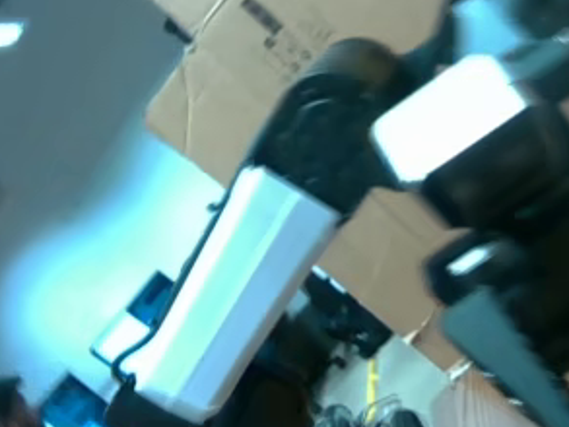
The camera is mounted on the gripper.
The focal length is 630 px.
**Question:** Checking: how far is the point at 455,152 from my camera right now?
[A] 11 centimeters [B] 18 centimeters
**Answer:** B

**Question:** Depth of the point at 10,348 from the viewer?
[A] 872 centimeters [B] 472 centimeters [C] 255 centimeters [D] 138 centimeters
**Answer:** B

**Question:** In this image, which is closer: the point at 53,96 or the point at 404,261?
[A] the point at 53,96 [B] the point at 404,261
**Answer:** B

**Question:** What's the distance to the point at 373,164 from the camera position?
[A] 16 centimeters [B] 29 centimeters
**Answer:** B

